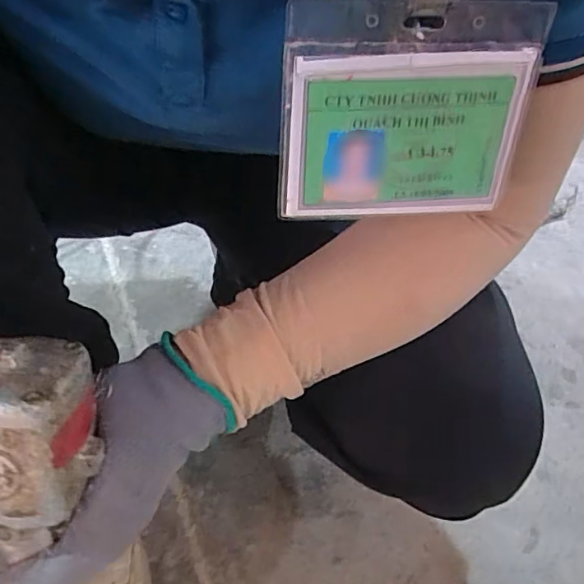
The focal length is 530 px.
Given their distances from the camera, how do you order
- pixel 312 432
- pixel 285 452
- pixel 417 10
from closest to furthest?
pixel 417 10 → pixel 312 432 → pixel 285 452

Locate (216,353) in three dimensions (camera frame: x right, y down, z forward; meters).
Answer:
(-0.038, 0.031, 0.263)

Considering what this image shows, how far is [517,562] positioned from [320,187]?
0.400m

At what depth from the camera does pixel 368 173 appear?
218 millimetres

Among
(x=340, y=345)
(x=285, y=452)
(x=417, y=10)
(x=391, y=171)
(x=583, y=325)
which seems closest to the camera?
(x=417, y=10)

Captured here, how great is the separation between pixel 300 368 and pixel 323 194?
3.66 inches

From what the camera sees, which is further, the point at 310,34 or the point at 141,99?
the point at 141,99

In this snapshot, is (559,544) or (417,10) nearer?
(417,10)

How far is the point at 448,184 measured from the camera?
22.9cm

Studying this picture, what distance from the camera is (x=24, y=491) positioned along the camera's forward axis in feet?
0.680

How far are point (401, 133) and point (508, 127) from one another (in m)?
0.048

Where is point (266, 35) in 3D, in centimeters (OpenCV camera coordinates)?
(-1.1, -10.7, 21.9)

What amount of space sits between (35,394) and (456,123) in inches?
7.73

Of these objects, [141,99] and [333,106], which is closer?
[333,106]

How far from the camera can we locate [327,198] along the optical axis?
222mm

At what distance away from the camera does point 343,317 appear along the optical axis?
0.269 m

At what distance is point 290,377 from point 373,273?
68 mm

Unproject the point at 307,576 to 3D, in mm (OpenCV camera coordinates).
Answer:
(12, 230, 429)

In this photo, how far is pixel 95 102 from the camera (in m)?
0.237

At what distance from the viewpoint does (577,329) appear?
711 millimetres

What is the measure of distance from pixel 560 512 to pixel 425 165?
0.416m

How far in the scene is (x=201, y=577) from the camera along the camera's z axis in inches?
16.80

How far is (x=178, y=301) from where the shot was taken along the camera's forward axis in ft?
2.301
